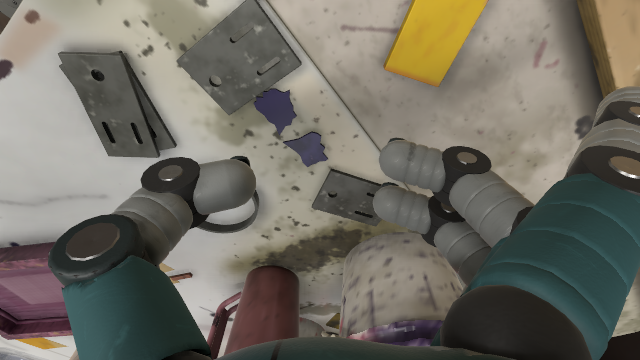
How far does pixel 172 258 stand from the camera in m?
0.35

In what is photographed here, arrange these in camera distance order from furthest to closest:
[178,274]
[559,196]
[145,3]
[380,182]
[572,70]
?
[178,274] → [380,182] → [572,70] → [145,3] → [559,196]

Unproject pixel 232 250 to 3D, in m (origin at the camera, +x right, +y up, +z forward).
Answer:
(-0.093, -0.075, 0.340)

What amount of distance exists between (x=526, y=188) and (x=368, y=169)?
0.455 ft

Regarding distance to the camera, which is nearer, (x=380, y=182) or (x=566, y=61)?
(x=566, y=61)

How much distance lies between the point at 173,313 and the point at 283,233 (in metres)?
0.24

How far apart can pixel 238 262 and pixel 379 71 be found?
251 millimetres

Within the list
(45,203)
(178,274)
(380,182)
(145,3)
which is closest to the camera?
(145,3)

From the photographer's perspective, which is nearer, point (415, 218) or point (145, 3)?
point (415, 218)

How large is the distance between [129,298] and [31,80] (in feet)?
0.76

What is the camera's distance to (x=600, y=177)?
6.5 centimetres

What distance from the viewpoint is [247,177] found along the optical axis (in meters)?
0.12

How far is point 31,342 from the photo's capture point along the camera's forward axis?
1.641 ft

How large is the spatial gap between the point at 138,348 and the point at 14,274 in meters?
0.45

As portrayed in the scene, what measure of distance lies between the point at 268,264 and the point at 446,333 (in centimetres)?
32.4

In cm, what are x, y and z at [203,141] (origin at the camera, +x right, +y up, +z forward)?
(-9.1, 3.0, 25.2)

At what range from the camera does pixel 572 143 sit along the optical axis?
9.69 inches

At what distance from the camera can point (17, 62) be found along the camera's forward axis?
0.21m

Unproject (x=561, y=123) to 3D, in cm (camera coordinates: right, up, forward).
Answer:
(17.7, 4.1, 23.5)

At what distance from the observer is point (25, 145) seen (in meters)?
0.26

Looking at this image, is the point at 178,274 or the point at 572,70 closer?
the point at 572,70

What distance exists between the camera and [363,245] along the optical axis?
0.32m

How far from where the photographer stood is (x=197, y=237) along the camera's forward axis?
1.075 feet
